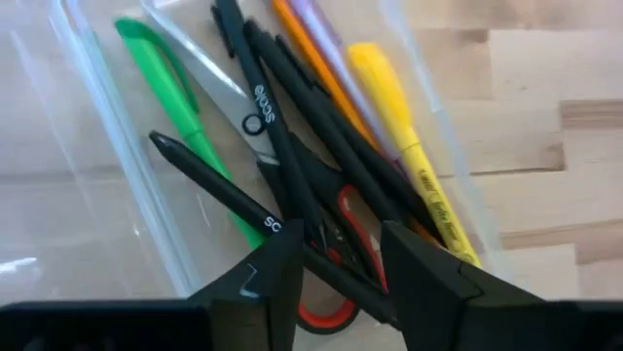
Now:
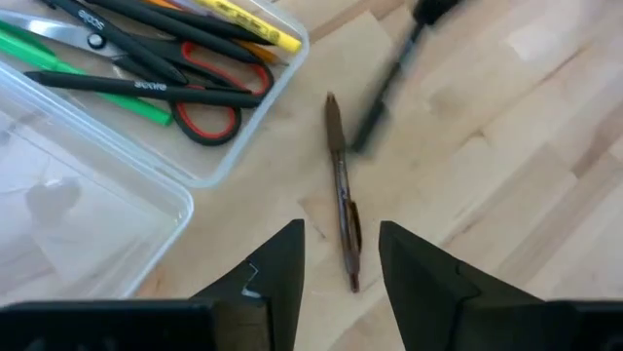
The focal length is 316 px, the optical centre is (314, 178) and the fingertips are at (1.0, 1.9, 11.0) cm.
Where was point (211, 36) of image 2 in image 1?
[380, 191]
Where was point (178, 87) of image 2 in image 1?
[315, 252]
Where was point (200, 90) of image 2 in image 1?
[336, 264]
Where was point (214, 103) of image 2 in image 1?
[341, 292]
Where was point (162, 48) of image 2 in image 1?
[318, 173]
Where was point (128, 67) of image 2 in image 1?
[268, 178]
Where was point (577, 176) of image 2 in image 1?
out of view
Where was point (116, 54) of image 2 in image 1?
[265, 151]
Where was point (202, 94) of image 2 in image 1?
[336, 272]
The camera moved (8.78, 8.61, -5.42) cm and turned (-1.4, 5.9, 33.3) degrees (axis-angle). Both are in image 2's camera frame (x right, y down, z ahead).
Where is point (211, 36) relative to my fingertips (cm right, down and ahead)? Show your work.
Match in image 1: (380, 191)
Lens distortion: small
Without the rotation = (380, 191) rotated by (1.4, -5.9, -33.3) degrees = (343, 155)
Disparity in x = 343 - 211 = 132 px
Pixels from centre = 343 - 314 = 29 px
Depth = (focal length * move right - pixels from centre * move ahead) / disparity = (316 * 8.78 - 29 * (-5.42)) / 132 = (2774.48 - (-157.18)) / 132 = 2931.66 / 132 = 22.2 cm
Right of the camera = (x - centre x) * depth / focal length = (211 - 314) * 22.2 / 316 = -7.2 cm
Down from the camera = (y - centre y) * depth / focal length = (36 - 178) * 22.2 / 316 = -10.0 cm
From the fingertips = (right, down, depth) - fingertips = (-7.2, -10.0, 22.2) - (1.0, 1.9, 11.0) = (-8.2, -11.9, 11.2) cm
Would the fingertips close on that exact spot? no
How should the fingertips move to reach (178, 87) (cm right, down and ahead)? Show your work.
Match in image 1: (315, 252)
Lens distortion: small
Without the rotation = (315, 252) rotated by (1.4, -5.9, -33.3) degrees = (322, 241)
Disparity in y = 241 - 87 = 154 px
Pixels from centre = 241 - 178 = 63 px
Depth = (focal length * move down - pixels from centre * move ahead) / disparity = (316 * 8.61 - 63 * (-5.42)) / 154 = (2720.76 - (-341.46)) / 154 = 3062.22 / 154 = 19.9 cm
Right of the camera = (x - centre x) * depth / focal length = (178 - 314) * 19.9 / 316 = -8.6 cm
Down from the camera = (y - centre y) * depth / focal length = (87 - 178) * 19.9 / 316 = -5.7 cm
From the fingertips = (right, down, depth) - fingertips = (-8.6, -5.7, 19.9) - (1.0, 1.9, 11.0) = (-9.6, -7.6, 8.9) cm
Would the fingertips close on that exact spot? no
